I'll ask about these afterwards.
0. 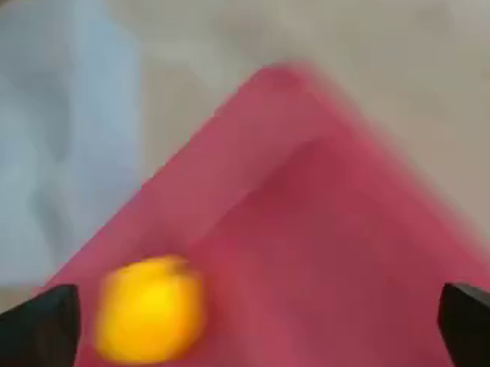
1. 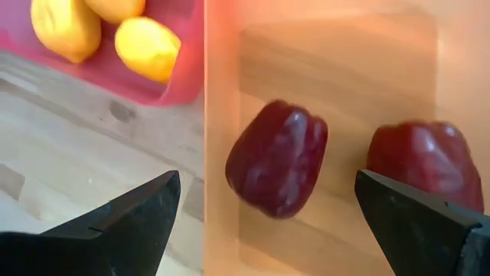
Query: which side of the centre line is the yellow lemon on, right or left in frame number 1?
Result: left
